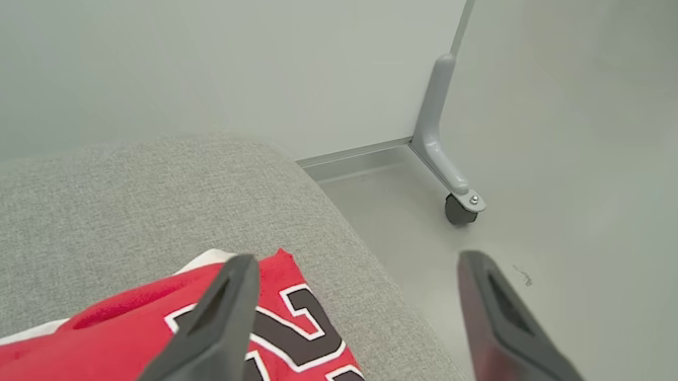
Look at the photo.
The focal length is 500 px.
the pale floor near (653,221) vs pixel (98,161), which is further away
I'd go with the pale floor near (653,221).
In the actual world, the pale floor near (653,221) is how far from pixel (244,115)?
About 0.809 metres, straight-line.
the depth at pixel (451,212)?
Estimated at 0.911 metres.
